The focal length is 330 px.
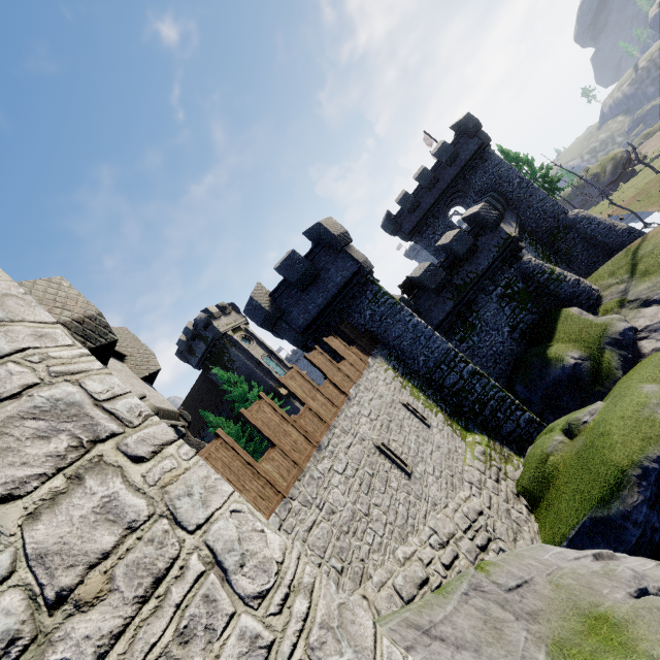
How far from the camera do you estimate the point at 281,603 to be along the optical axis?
7.12 feet

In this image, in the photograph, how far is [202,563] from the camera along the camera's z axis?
2.08 m

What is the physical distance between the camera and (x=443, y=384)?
17.1 meters

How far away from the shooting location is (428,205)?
31.4 meters

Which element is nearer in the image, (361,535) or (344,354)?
(361,535)

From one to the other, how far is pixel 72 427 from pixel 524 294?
25.8 m

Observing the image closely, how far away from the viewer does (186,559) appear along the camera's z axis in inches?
80.4

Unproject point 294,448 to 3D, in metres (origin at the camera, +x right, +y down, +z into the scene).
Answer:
(-0.94, 3.11, 8.70)

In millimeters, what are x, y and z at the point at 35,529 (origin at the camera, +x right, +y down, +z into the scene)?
(-1560, 1057, 1748)

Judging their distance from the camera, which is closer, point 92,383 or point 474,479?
point 92,383

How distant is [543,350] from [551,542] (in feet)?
38.4

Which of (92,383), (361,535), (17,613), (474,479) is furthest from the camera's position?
(474,479)

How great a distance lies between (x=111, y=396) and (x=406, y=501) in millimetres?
9381

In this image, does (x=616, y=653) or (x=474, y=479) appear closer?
(x=616, y=653)

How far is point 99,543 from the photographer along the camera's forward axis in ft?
6.09

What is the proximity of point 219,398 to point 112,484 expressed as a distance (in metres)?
44.1

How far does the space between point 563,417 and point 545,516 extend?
22.4ft

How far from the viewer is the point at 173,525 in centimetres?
213

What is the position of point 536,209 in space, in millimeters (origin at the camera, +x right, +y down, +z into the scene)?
(18219, -10586, 29078)

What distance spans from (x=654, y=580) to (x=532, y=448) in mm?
8890

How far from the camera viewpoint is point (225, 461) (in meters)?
7.26

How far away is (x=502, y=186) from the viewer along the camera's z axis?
29.4m

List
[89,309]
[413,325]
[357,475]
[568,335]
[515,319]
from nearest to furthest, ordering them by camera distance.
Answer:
[89,309]
[357,475]
[413,325]
[568,335]
[515,319]
